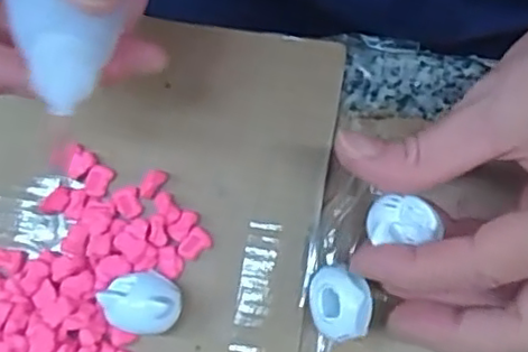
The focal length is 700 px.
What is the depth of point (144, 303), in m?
0.234
